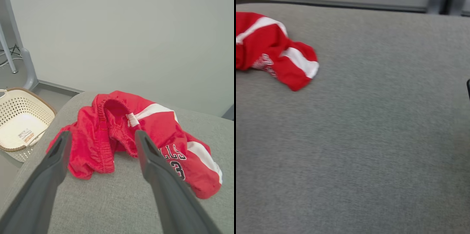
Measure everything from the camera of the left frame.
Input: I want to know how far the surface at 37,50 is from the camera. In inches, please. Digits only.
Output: 28.4
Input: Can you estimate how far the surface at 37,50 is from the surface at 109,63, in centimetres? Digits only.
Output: 34.6
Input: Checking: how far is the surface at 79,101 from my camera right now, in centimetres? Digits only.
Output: 39.7
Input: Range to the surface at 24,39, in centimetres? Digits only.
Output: 69.6
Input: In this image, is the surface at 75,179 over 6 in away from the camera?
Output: Yep
